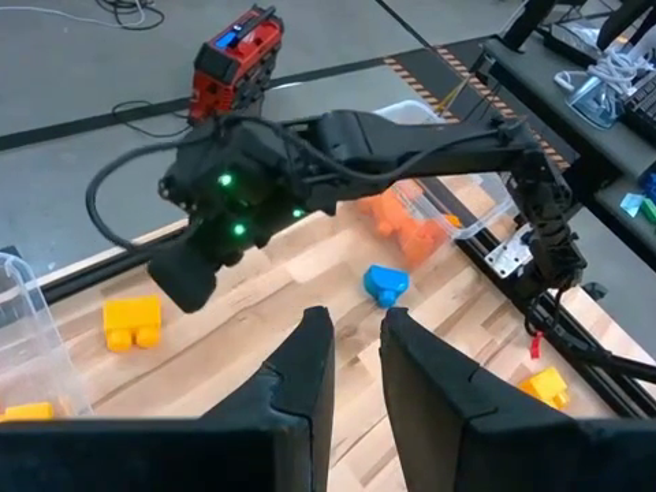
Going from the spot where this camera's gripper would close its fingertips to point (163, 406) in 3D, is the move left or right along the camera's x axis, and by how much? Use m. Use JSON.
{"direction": "left", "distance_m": 0.201}

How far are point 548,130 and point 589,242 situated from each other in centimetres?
162.8

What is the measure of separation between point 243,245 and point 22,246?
131.9cm

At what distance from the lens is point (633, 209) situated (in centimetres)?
104.7

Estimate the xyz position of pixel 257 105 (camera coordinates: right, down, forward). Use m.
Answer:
(-0.340, -0.677, 2.134)

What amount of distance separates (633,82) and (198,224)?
1177 mm

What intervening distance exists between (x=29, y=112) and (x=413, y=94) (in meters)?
2.001

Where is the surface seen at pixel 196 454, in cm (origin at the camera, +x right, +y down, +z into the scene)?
(-1.1, 1.7, 3.5)

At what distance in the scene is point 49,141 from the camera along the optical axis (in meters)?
1.651

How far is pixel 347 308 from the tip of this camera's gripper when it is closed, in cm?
57.2

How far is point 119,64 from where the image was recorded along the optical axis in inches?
78.89

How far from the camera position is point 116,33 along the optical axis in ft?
6.943

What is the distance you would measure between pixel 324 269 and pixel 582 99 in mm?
737

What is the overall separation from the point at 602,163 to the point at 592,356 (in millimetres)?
469

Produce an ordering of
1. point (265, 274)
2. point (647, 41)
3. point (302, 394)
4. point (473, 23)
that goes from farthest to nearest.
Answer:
point (473, 23) → point (647, 41) → point (265, 274) → point (302, 394)

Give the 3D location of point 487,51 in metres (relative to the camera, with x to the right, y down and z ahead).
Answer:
(0.392, -0.480, 1.097)

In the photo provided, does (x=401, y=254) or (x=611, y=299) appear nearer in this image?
(x=401, y=254)

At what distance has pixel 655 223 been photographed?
3.449 ft

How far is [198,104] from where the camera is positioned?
5.868ft

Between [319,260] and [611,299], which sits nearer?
[319,260]

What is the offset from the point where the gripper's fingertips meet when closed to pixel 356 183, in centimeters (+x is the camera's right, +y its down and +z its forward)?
(1.6, -7.3, 26.9)

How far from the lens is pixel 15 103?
1693mm

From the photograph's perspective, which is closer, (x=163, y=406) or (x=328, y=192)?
(x=328, y=192)

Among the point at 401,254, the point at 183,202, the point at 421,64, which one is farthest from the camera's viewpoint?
the point at 421,64

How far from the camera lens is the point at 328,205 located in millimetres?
394

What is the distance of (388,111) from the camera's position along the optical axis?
2.465 feet

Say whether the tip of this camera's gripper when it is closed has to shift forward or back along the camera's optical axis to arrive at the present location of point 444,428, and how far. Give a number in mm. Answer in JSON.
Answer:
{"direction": "back", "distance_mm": 45}
